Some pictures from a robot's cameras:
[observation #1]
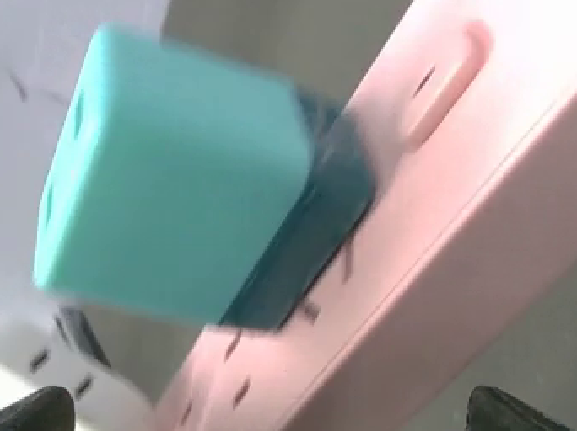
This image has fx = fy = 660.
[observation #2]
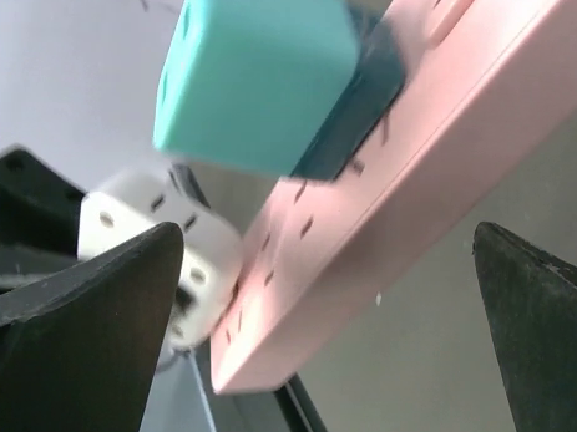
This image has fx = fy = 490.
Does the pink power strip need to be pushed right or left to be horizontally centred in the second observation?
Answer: Left
